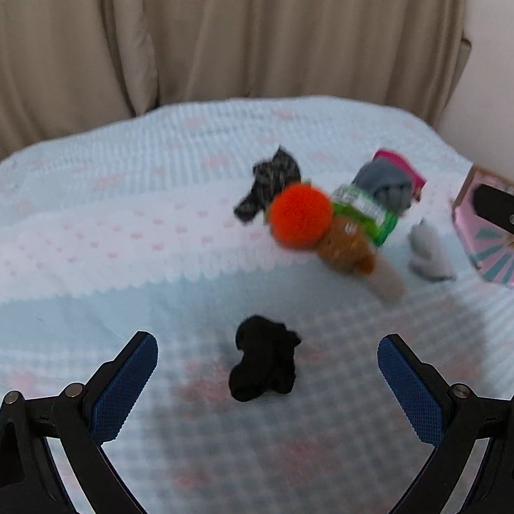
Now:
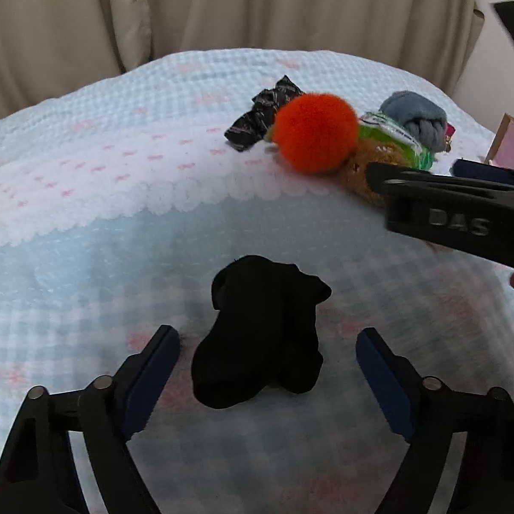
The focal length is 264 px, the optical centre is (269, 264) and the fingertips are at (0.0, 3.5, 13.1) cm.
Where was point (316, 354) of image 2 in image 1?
[293, 373]
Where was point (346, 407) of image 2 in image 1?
[311, 402]
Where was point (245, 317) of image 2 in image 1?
[256, 355]
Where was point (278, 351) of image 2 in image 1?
[272, 372]
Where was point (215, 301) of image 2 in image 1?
[239, 345]
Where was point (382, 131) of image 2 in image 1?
[352, 208]
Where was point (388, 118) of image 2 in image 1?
[360, 192]
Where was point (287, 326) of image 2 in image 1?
[277, 359]
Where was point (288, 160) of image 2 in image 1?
[280, 239]
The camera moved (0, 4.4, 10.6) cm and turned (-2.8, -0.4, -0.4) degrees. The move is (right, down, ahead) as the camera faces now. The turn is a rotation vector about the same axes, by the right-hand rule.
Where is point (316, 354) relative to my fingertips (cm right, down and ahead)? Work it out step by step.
In image 1: (293, 373)
Lens distortion: small
With the camera's turn undone = (293, 373) rotated by (2.8, 0.4, 0.4) degrees = (294, 358)
Disparity in x = 294 − 316 = -22 px
Pixels from centre = 294 − 269 = 25 px
Depth = (focal length × move right − pixels from centre × move ahead) / disparity = (264 × 0 − 25 × 10.6) / (-22) = (0 − 265) / (-22) = -265 / (-22) = 12.0 cm
Right of the camera ≈ 2.3 cm
Down from the camera ≈ 4.3 cm
From the fingertips = (right, down, depth) − fingertips = (2.3, 4.3, 12.0) − (0.0, 3.5, 13.1) = (2.3, 0.8, -1.1) cm
Between the fingers? maybe
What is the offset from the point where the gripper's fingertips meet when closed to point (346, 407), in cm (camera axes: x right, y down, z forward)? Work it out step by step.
In image 1: (311, 402)
Lens distortion: noticeable, but triangulation still works here
With the camera's turn undone = (311, 402) rotated by (2.8, 0.4, 0.4) degrees = (311, 386)
Disparity in x = 311 − 346 = -35 px
Pixels from centre = 311 − 269 = 42 px
Depth = (focal length × move right − pixels from centre × move ahead) / disparity = (264 × 0 − 42 × 10.6) / (-35) = (0 − 445.2) / (-35) = -445.2 / (-35) = 12.7 cm
Right of the camera ≈ 4.3 cm
Down from the camera ≈ 8.0 cm
From the fingertips = (right, down, depth) − fingertips = (4.3, 8.0, 12.7) − (0.0, 3.5, 13.1) = (4.3, 4.5, -0.4) cm
Between the fingers? no
